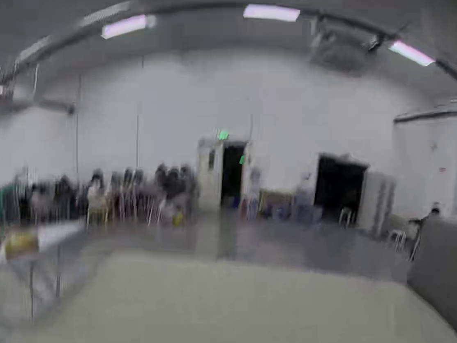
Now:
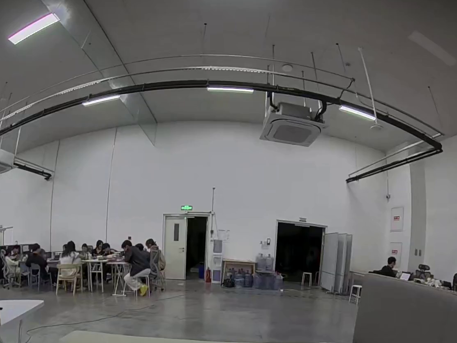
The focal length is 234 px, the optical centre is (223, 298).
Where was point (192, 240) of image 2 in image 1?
[227, 170]
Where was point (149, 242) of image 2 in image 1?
[184, 168]
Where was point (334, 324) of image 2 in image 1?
[374, 265]
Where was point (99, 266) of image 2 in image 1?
[132, 194]
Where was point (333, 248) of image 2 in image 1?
[375, 188]
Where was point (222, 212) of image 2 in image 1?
[261, 141]
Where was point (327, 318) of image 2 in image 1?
[367, 258]
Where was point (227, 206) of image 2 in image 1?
[266, 136]
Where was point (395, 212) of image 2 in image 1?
[442, 163]
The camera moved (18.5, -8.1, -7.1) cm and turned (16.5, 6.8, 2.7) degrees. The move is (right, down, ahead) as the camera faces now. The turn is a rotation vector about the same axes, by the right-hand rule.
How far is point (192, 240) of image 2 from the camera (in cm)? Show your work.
In image 1: (227, 170)
Lens distortion: too large to triangulate
Depth: about 724.8 cm
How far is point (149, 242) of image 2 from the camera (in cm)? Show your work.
In image 1: (184, 168)
Lens distortion: too large to triangulate
Depth: about 554.9 cm
